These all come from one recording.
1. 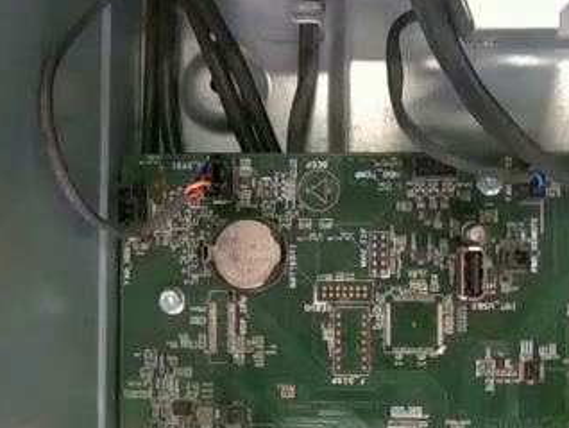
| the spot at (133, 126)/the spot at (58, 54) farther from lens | the spot at (133, 126) |
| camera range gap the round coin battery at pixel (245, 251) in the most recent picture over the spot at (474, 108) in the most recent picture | 57 mm |
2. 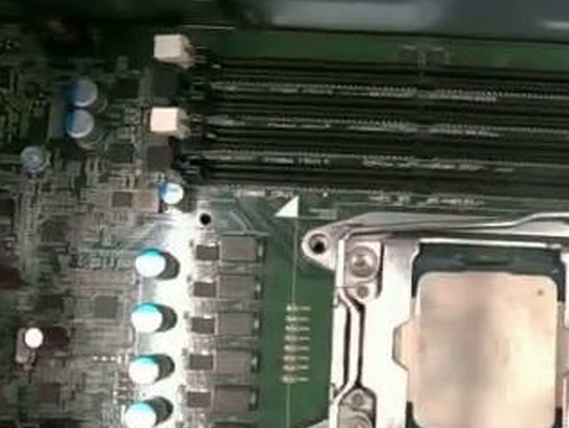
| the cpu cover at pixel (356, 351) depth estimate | 191 mm |
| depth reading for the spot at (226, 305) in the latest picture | 201 mm |
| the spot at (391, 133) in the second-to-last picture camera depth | 223 mm |
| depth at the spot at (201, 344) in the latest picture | 200 mm |
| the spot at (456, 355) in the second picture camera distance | 185 mm |
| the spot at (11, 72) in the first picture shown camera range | 174 mm |
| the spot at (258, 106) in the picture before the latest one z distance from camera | 228 mm |
